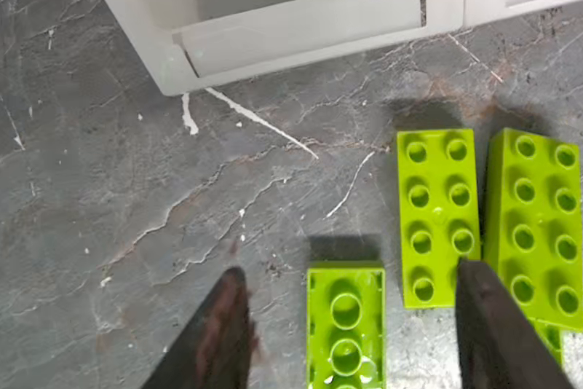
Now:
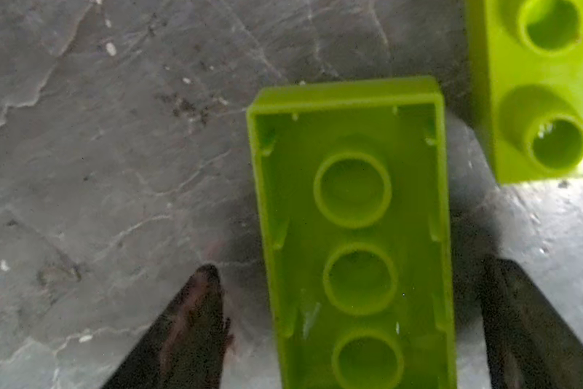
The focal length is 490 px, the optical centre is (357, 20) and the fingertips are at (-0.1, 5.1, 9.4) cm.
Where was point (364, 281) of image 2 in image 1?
[348, 358]
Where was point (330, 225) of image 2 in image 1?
[335, 328]
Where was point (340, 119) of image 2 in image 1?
[344, 277]
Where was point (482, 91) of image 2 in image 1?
[399, 268]
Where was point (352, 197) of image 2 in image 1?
[345, 315]
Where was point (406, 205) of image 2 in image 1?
[368, 320]
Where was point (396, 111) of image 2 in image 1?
[367, 275]
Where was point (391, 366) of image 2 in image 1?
out of view
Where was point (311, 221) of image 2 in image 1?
[328, 326]
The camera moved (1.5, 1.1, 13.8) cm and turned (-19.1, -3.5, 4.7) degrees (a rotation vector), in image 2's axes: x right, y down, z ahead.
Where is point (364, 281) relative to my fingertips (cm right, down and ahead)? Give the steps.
Same point in image 1: (348, 358)
Lens distortion: small, but non-square pixels can throw off triangulation
Depth by eye ≈ 8.5 cm
Right of the camera ≈ 0.1 cm
Down from the camera ≈ 4.3 cm
Offset = (right, down, depth) - fingertips = (0.1, 4.3, 8.5) - (-0.1, 5.1, 9.4) = (0.2, -0.8, -0.9) cm
Between the fingers? maybe
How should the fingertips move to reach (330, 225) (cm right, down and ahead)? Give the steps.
Same point in image 1: (335, 328)
Lens distortion: small, but non-square pixels can throw off triangulation
Depth by eye ≈ 8.3 cm
Right of the camera ≈ -0.5 cm
Down from the camera ≈ 3.2 cm
Offset = (right, down, depth) - fingertips = (-0.5, 3.2, 8.3) - (-0.1, 5.1, 9.4) = (-0.4, -1.9, -1.1) cm
Between the fingers? no
